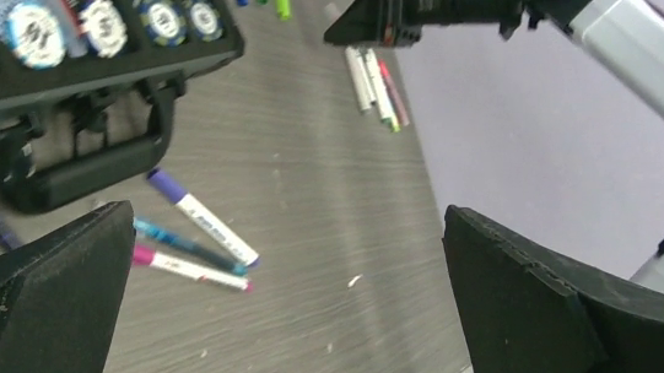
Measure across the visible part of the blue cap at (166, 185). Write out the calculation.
Physical size: about 3.2 cm
Edge pixels: (150, 170), (181, 199)
Apparent size = sqrt((181 - 150)^2 + (199 - 170)^2) = 42 px
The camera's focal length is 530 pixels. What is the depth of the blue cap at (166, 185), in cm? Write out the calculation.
Distance = focal length * physical size / apparent size = 530 * 3.2 / 42 = 40.4 cm
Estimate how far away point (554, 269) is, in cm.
9.5
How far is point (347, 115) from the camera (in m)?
0.684
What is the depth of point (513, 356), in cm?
10.3
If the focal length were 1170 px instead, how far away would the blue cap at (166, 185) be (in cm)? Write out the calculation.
Distance = focal length * physical size / apparent size = 1170 * 3.2 / 42 = 89.1 cm
